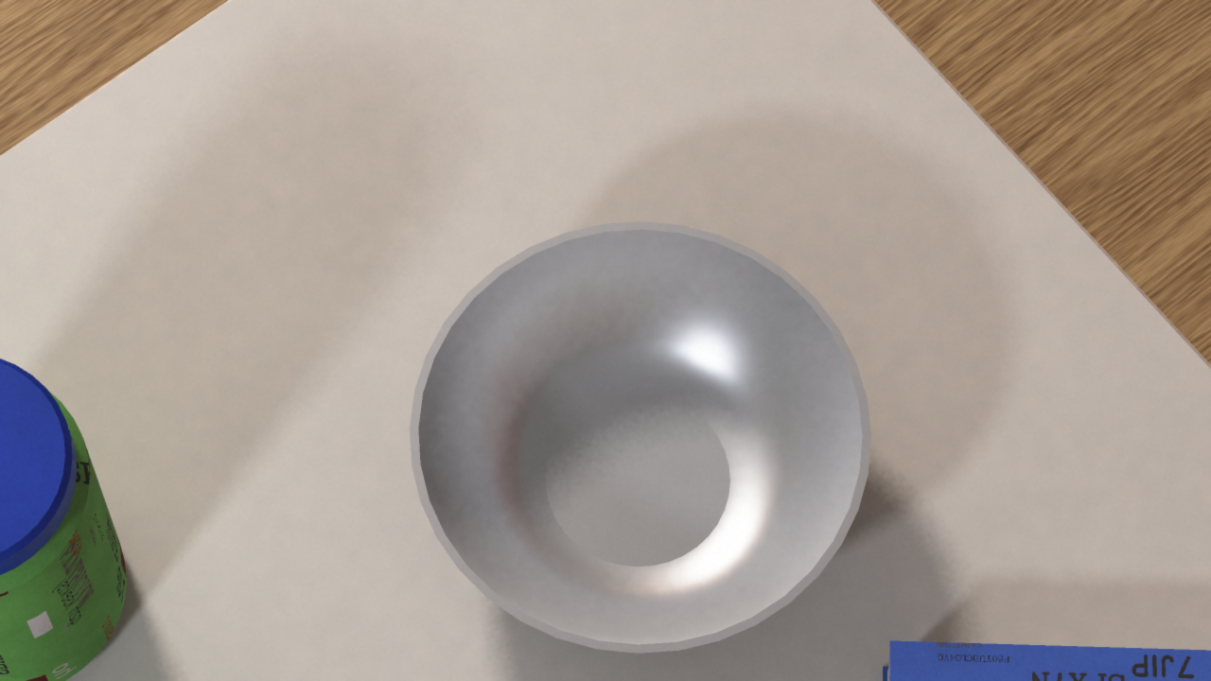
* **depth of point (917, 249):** 1.3m.
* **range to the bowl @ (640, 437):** 1.3m.
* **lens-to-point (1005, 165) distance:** 1.3m.
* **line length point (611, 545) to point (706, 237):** 0.1m.
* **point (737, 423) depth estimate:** 1.3m.
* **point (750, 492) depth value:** 1.3m.
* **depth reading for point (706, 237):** 1.2m.
